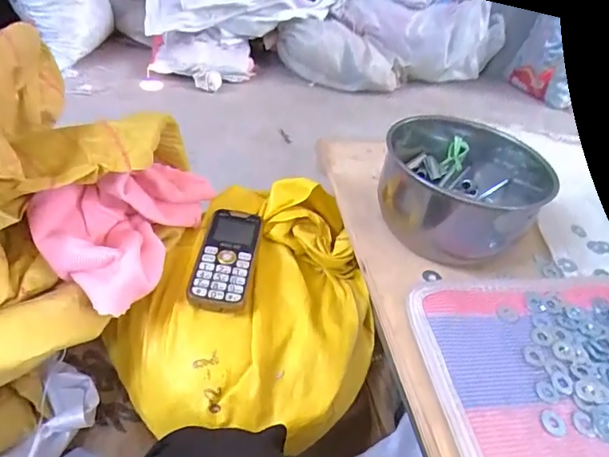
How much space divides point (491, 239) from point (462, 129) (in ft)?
0.501

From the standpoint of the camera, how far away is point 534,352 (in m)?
0.389

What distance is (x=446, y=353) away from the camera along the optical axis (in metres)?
0.374

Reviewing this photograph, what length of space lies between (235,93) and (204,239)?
4.875 feet

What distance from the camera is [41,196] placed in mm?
432

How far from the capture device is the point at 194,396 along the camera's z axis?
0.416 metres

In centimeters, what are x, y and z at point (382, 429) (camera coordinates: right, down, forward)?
(8.5, 21.9, 50.6)

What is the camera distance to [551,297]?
44.6 centimetres

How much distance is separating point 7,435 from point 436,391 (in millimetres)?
417

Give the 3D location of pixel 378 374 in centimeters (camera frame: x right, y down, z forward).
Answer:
(8.3, 16.4, 52.1)

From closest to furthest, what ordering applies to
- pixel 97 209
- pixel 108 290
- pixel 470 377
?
1. pixel 470 377
2. pixel 108 290
3. pixel 97 209

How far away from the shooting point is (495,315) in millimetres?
418

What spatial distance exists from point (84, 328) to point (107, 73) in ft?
4.650

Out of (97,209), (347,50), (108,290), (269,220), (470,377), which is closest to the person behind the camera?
(470,377)

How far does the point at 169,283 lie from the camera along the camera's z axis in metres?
0.472

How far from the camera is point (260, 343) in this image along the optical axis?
44.6 centimetres

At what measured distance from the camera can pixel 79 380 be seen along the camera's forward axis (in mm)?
466

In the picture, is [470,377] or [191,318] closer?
[470,377]

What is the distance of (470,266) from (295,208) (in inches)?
8.05

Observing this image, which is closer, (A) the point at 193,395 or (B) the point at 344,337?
(A) the point at 193,395

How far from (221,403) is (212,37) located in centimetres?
195.6

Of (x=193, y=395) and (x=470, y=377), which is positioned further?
(x=193, y=395)

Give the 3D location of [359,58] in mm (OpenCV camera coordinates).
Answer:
(287, -891, 2431)
